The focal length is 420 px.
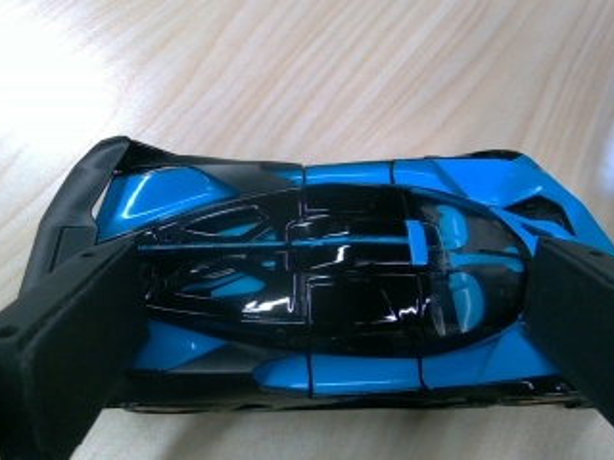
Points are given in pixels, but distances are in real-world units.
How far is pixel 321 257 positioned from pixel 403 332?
0.97 inches

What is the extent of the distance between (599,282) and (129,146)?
0.106 m

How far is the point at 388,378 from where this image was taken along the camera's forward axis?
92 millimetres

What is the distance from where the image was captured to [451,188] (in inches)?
4.47

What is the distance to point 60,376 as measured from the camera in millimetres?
60

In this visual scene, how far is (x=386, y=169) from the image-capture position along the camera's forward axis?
0.382ft

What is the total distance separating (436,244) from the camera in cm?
10.0

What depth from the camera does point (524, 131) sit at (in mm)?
158

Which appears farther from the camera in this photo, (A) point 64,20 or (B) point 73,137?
(A) point 64,20

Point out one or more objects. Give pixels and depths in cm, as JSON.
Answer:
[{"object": "worktop", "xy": [290, 77], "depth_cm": 17.0}]

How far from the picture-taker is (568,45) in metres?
0.182

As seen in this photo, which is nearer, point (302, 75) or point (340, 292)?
point (340, 292)

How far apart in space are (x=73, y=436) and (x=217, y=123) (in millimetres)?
119

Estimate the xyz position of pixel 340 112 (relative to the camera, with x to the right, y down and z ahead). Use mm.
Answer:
(13, -46, 161)

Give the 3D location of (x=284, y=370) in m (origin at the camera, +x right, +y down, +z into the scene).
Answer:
(-0.005, 0.031, 0.091)

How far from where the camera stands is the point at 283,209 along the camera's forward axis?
103 mm

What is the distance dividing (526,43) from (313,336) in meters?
0.168

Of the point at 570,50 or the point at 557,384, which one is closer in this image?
the point at 557,384
